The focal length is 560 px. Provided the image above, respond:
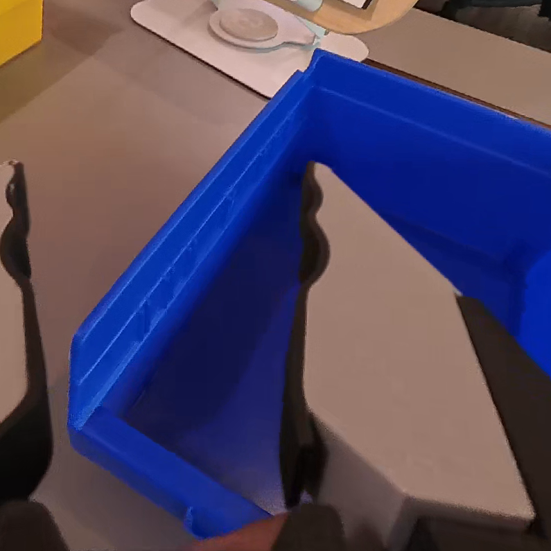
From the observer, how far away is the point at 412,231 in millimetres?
446

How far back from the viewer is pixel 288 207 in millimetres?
431

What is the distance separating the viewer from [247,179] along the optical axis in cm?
34.4

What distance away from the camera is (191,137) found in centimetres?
46.1
